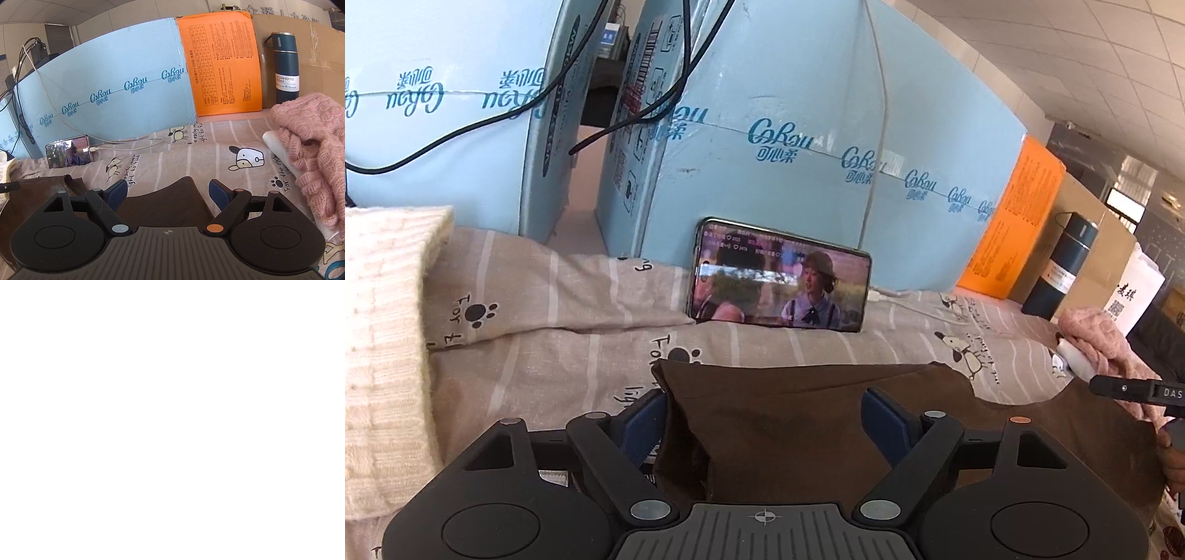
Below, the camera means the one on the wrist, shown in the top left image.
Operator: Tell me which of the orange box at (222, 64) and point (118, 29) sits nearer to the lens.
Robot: Point (118, 29) is nearer.
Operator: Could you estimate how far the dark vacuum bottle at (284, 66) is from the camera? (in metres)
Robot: 0.263m.
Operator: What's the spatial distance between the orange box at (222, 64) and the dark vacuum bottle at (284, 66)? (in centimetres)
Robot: Straight line: 16.0cm.
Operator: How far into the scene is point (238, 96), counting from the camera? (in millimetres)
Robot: Approximately 389mm.
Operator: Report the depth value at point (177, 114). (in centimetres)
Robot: Close to 38.5cm.
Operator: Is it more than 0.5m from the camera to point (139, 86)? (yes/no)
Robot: no
